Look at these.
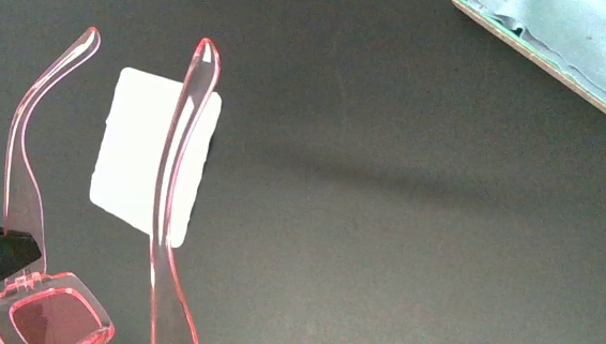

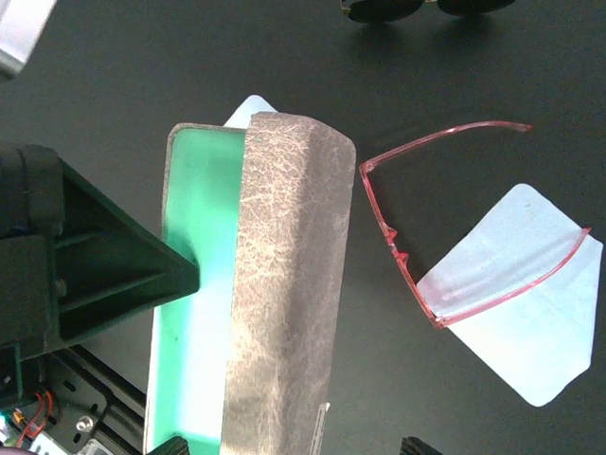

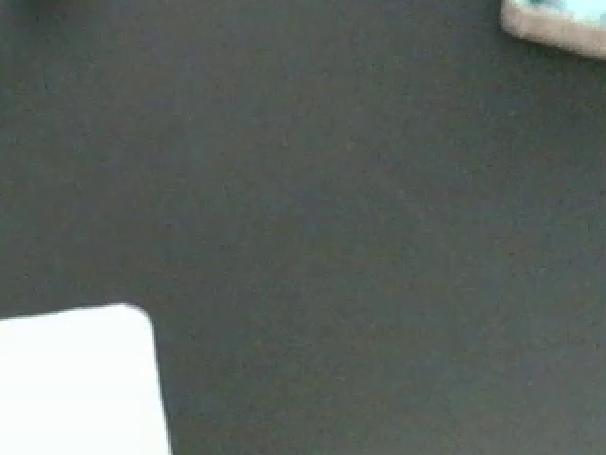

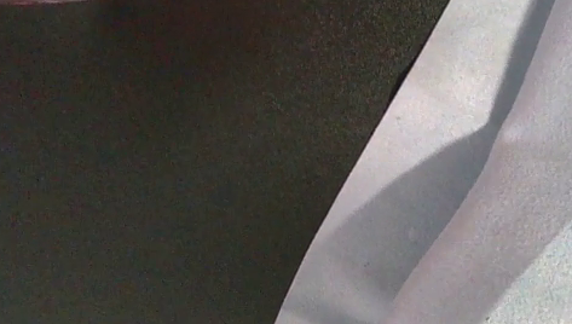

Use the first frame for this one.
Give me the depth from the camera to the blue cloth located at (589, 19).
246mm
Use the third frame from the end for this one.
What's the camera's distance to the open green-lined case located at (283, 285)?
108mm
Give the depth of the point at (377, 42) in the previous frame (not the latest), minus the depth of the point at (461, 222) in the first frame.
103mm
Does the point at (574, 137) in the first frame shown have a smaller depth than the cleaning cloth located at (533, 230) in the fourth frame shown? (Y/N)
N
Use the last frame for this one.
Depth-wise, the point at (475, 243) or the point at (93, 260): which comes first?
the point at (475, 243)
